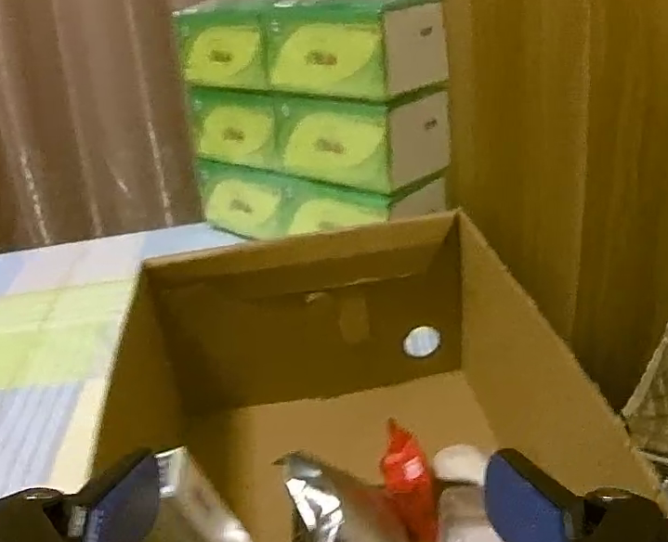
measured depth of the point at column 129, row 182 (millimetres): 1640
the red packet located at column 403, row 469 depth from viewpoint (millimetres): 371
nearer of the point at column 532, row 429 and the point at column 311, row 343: point at column 532, row 429
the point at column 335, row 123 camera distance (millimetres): 598
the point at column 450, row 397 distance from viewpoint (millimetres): 485
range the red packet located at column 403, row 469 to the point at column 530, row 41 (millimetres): 567
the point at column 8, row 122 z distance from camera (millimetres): 1500
